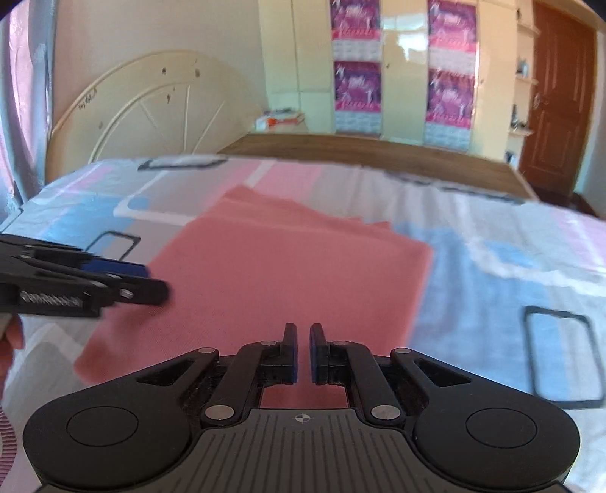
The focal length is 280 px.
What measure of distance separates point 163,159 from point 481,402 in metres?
0.704

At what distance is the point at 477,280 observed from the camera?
0.239 m

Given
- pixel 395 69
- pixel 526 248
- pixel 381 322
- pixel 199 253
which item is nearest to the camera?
pixel 381 322

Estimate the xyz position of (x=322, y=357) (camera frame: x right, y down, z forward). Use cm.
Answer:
(0.6, 3.3, 9.4)

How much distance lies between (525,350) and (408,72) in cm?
219.7

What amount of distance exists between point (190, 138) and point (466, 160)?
1.640 metres

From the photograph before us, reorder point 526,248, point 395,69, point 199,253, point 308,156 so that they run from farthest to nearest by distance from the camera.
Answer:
1. point 395,69
2. point 308,156
3. point 526,248
4. point 199,253

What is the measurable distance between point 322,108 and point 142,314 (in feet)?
7.564

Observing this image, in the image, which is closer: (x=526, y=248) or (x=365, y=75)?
(x=526, y=248)

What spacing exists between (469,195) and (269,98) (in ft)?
7.456

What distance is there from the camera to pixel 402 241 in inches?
9.33

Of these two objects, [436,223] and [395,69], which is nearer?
[436,223]

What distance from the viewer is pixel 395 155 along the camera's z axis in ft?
4.791

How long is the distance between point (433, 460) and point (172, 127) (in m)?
1.581

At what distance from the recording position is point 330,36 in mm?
1640

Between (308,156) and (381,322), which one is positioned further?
(308,156)

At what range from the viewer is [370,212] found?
1.108 feet

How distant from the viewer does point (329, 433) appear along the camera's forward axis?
0.170ft

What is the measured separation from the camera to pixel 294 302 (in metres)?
0.196

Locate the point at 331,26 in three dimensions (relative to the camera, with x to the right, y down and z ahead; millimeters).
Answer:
(214, -1807, 1579)

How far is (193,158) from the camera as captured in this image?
0.552 metres

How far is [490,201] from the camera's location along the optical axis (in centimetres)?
34.9

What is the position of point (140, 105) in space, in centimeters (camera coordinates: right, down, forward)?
(-75.9, -73.4, 99.6)
